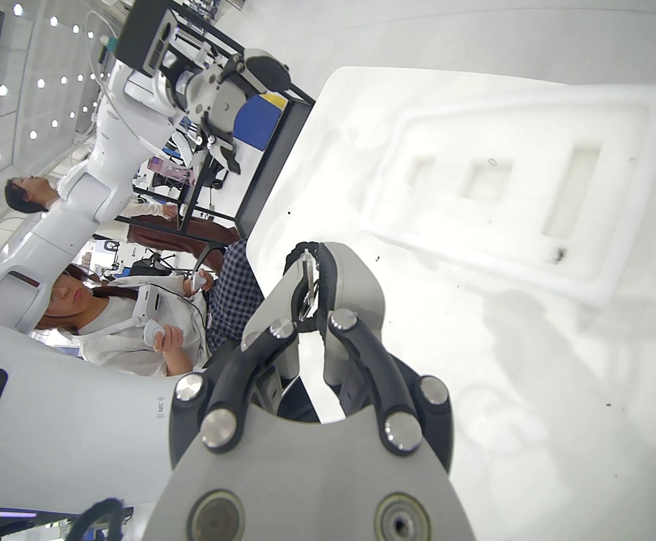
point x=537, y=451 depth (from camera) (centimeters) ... 21.3
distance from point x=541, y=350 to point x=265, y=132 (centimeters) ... 236.2
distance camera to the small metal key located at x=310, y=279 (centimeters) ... 11.9
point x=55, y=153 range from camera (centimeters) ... 429.5
